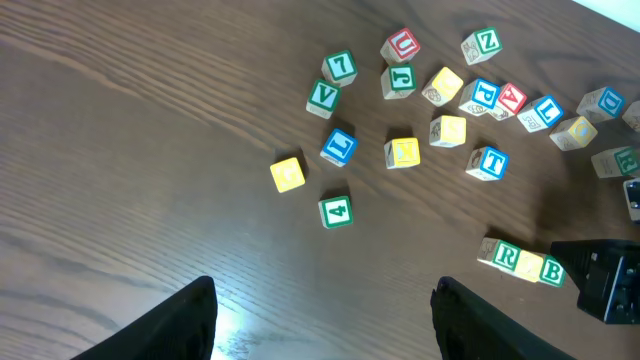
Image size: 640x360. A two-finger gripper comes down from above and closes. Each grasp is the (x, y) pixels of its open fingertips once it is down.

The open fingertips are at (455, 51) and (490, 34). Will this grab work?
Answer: Yes

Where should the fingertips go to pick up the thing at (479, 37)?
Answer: [[457, 41], [495, 57]]

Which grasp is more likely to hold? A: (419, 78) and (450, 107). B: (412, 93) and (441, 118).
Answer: A

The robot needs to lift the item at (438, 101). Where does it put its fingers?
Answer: [[421, 75], [453, 103]]

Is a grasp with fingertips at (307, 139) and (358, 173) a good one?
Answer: Yes

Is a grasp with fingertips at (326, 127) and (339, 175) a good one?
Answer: Yes

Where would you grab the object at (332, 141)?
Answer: [[317, 138], [356, 162]]

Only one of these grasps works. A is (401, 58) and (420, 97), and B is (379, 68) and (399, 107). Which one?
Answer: B

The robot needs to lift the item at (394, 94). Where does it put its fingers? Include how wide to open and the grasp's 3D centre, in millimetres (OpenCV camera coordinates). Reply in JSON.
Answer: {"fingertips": [[374, 105], [418, 71]], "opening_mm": 72, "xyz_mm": [90, -112, 393]}

